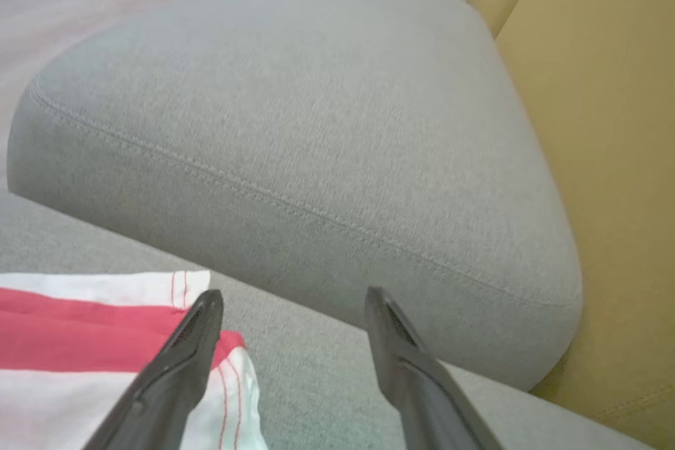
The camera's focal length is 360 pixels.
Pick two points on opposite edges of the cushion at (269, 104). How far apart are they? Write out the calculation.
Physical size ≈ 49.7 cm
Edges: (94, 36), (567, 220)
Size in the image = √((567 − 94)² + (220 − 36)²) = 508 px
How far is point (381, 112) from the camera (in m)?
0.345
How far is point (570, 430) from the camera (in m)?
0.193
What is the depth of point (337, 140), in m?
0.307
